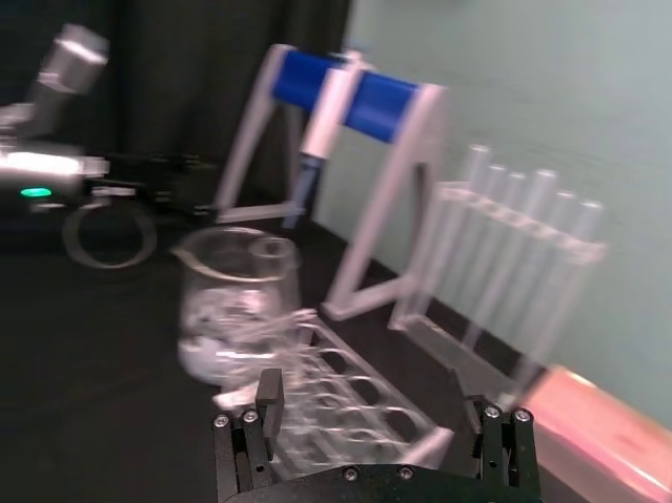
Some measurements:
Checking: how far is the spot at pixel (429, 182) from my camera right now?
0.489 metres
Checking: how far is the spot at pixel (339, 205) from my camera right now?
1.123 metres
Checking: how far is the spot at pixel (409, 394) from my camera right now?
0.418 metres
Checking: how far is the spot at pixel (570, 279) from my camera right now?
0.368 metres
Checking: how far is the spot at pixel (115, 71) from my camera right now?
0.767 metres
Checking: how far is the spot at pixel (338, 173) from my camera right now?
1.102 metres
How far is the spot at pixel (409, 394) to the spot at pixel (570, 279)?
0.187 metres
Could you estimate how far the spot at pixel (363, 252) is from the camera?
0.474 metres
